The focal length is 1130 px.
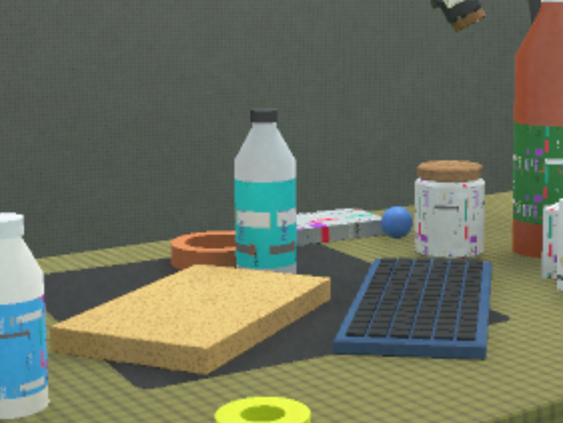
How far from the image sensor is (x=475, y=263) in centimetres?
121.3

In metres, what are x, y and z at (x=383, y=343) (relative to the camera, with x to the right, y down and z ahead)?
(0.087, 0.112, 0.963)

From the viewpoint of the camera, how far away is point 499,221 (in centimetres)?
151.3

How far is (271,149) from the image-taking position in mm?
1200

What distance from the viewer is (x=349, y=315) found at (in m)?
1.039

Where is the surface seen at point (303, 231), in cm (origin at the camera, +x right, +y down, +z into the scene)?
(2.8, 2.4, 138.8)

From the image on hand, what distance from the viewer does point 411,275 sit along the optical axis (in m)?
1.167

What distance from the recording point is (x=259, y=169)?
1.195 m

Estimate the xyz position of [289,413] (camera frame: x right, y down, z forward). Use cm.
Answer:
(0.6, 14.0, 79.1)

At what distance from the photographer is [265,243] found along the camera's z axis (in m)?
1.209

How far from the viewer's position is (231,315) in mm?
1016

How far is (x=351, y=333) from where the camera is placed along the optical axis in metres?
0.977
